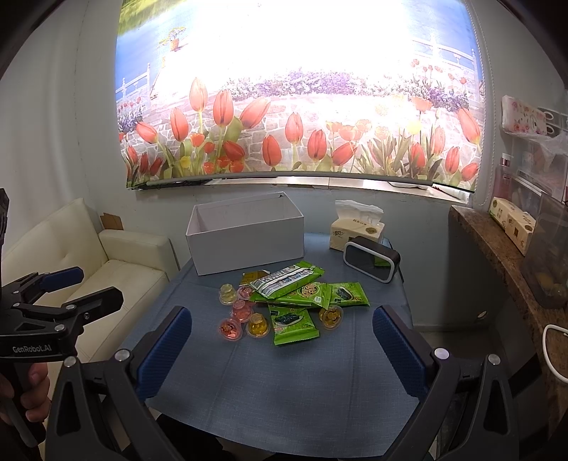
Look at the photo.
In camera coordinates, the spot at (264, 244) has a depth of 534 mm.
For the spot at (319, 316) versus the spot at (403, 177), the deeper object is the spot at (403, 177).
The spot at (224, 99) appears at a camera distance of 584 mm.
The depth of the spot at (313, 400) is 266 mm.
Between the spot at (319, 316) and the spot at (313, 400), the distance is 173 mm.
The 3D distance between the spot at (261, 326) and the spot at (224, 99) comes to 675 mm.
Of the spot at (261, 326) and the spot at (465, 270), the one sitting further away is the spot at (465, 270).
